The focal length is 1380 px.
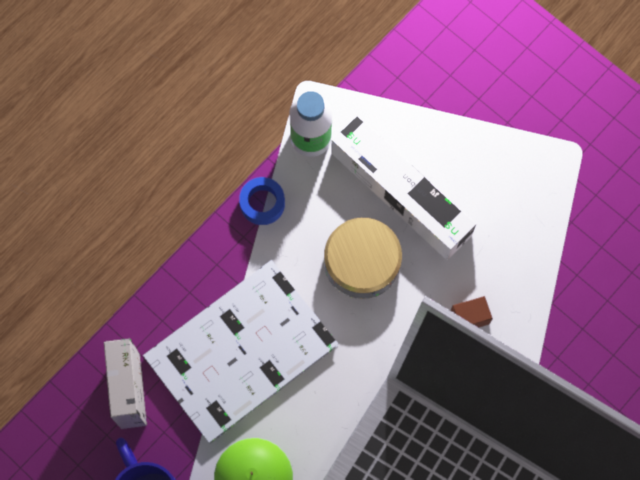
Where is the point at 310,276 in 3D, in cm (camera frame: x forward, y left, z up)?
(152.6, 1.1, -4.0)

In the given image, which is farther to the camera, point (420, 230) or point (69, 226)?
point (69, 226)

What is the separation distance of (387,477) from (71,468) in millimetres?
335

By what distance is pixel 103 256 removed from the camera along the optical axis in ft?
7.999

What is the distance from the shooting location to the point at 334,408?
1484 mm

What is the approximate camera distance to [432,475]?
1451 mm

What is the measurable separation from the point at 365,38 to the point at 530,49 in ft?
3.215

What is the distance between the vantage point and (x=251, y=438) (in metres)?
1.429

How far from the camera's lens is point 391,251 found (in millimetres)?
1497

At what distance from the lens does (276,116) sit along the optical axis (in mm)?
2515

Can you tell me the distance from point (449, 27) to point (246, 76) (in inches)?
38.17

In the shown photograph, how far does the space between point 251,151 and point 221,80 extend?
0.150 m

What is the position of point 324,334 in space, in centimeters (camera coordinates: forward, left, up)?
(149.4, -0.5, -10.2)

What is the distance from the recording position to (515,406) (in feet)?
4.516

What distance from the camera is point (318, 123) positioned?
58.65 inches

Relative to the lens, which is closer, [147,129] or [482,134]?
[482,134]

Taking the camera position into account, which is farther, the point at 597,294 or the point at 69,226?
the point at 69,226
